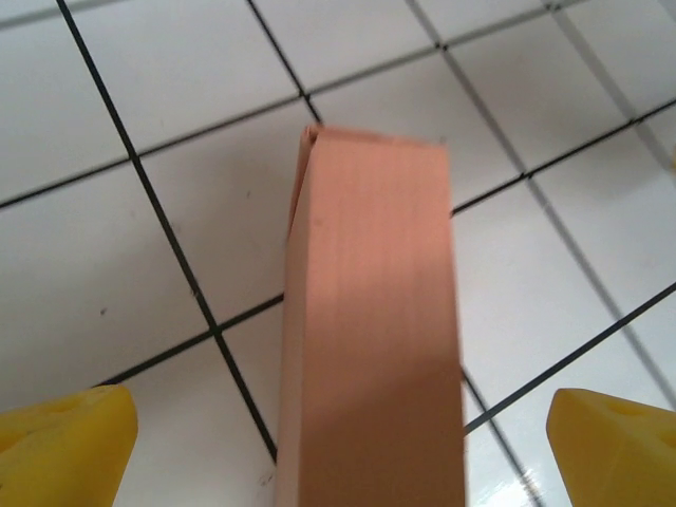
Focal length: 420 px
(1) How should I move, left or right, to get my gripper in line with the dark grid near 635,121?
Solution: right
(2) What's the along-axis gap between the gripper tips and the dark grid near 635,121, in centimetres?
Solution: 22
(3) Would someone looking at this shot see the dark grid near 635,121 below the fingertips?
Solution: no
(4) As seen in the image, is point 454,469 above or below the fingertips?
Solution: below
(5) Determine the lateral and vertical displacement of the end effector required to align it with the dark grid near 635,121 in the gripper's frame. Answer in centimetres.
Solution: 20 to the right, then 3 up
